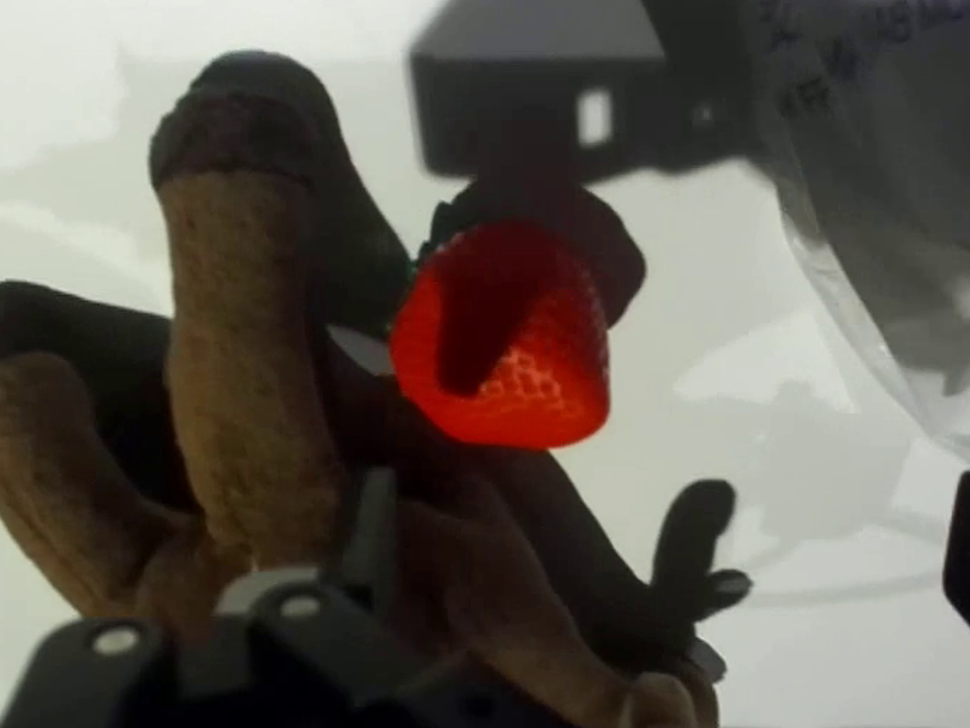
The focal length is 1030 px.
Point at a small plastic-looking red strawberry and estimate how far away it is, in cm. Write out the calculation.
Position in the image: (522, 344)
Edge pixels: (499, 222), (499, 446)
Apparent span = 446 - 222 = 224 px
True span ~ 4.3 cm
Depth = focal length * true span / apparent span = 1030 * 4.3 / 224 = 19.8 cm
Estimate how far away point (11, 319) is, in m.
0.230
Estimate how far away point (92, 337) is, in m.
0.237
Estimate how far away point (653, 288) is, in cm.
22.8
